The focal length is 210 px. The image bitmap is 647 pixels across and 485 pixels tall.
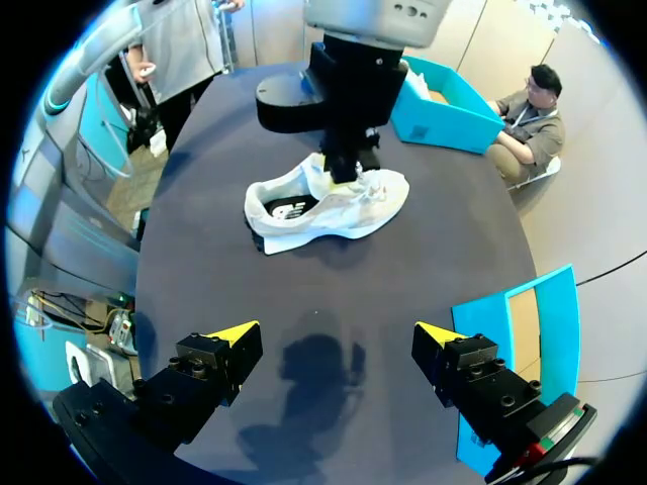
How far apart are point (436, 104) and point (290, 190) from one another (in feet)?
1.228

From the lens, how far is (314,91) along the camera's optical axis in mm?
128

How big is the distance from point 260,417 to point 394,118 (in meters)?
0.734

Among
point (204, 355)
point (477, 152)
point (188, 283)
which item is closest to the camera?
point (204, 355)

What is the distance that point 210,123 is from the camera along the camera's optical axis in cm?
46.9

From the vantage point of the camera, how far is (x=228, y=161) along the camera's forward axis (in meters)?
0.420

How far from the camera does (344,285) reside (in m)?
0.347

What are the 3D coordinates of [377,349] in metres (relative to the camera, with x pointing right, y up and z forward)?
(0.064, -0.163, 0.315)

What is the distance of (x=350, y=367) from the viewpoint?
30.2 cm

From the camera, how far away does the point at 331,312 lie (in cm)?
33.0

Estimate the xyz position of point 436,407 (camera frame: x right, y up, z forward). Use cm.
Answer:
(18.0, -29.2, 27.9)

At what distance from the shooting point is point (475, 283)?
367mm

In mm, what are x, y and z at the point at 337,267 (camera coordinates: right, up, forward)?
(-1, -31, 357)

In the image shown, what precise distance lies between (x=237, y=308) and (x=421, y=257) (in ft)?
1.111

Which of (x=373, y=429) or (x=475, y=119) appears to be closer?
(x=373, y=429)

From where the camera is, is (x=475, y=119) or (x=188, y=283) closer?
(x=188, y=283)

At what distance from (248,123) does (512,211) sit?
2.538ft

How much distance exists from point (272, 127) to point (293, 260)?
0.243 meters

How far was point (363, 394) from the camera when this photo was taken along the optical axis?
0.286 m

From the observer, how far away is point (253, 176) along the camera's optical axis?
1.339 ft

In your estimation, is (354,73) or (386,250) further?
(386,250)

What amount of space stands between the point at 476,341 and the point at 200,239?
1.423 ft

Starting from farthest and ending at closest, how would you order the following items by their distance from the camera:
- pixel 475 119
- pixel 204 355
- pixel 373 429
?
pixel 475 119 → pixel 373 429 → pixel 204 355
